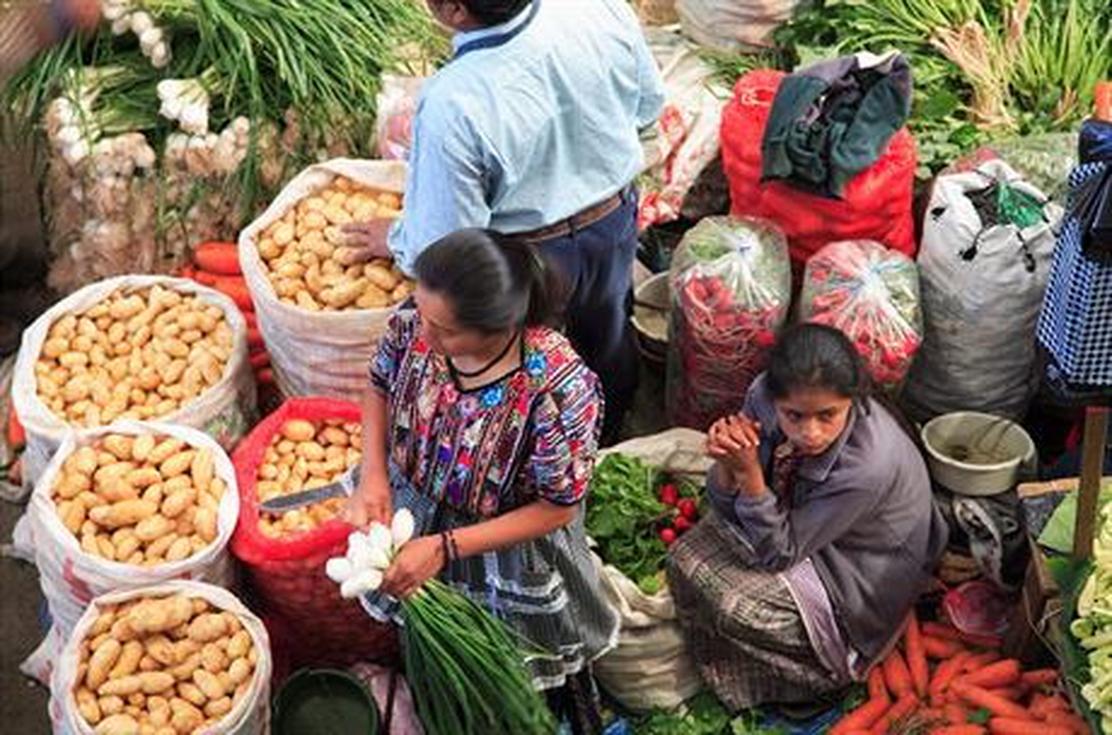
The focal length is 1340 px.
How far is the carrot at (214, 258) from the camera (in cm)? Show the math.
Endpoints: (192, 258), (239, 258)
Actual span ≈ 15.0 cm
Apparent span = 239 - 192 = 47 px
Depth = focal length × actual span / apparent span = 1340 × 15.0 / 47 = 427.7 cm
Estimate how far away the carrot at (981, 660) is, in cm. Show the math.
Endpoints: (964, 668), (998, 653)
Actual span ≈ 9.9 cm
Apparent span = √((998 - 964)² + (668 - 653)²) = 37 px
Depth = focal length × actual span / apparent span = 1340 × 9.9 / 37 = 358.5 cm
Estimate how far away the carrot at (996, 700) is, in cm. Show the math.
Endpoints: (957, 682), (1027, 718)
Actual span ≈ 20.2 cm
Apparent span = √((1027 - 957)² + (718 - 682)²) = 79 px
Depth = focal length × actual span / apparent span = 1340 × 20.2 / 79 = 342.6 cm
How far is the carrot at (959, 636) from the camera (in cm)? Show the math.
Endpoints: (920, 625), (1000, 645)
Actual span ≈ 22.6 cm
Apparent span = √((1000 - 920)² + (645 - 625)²) = 82 px
Depth = focal length × actual span / apparent span = 1340 × 22.6 / 82 = 369.3 cm
